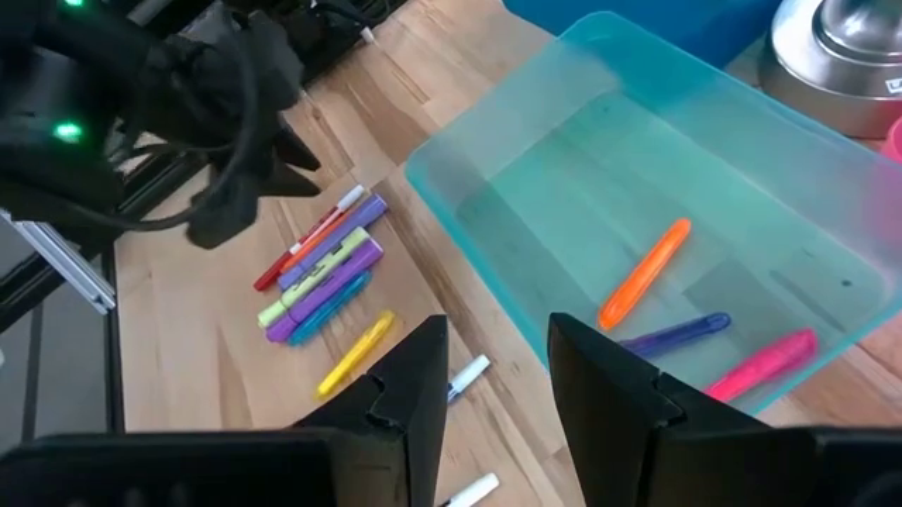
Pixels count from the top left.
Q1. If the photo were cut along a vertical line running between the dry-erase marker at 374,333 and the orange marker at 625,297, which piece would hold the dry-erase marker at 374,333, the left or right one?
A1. Left

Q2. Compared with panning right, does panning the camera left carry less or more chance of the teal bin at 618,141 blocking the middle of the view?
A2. Less

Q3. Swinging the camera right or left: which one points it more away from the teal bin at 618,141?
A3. Left

